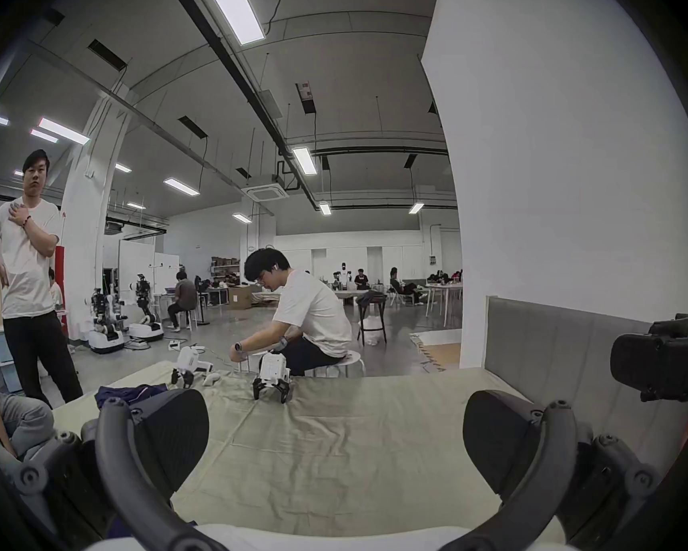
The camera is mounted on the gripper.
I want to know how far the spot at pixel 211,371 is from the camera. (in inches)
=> Maybe 40.2 inches.
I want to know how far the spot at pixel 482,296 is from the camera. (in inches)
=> Maybe 48.2 inches.
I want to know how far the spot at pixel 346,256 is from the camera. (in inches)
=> Maybe 334.2 inches.
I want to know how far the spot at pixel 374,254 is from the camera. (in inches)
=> Maybe 334.1 inches.
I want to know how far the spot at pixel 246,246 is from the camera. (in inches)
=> Maybe 336.1 inches.
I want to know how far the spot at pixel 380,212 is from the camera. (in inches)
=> Maybe 343.2 inches.
